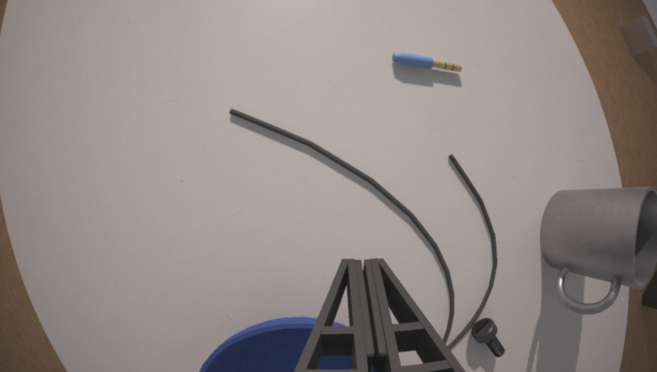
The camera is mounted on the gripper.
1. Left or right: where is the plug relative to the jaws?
The side of the gripper that the plug is on is the right.
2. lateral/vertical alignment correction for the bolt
The lateral and vertical move bringing the gripper in line with the bolt is 12.4 centimetres to the right and 13.8 centimetres down.
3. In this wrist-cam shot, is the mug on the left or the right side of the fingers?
The side of the gripper that the mug is on is the right.
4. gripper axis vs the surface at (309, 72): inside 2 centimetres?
Nope.
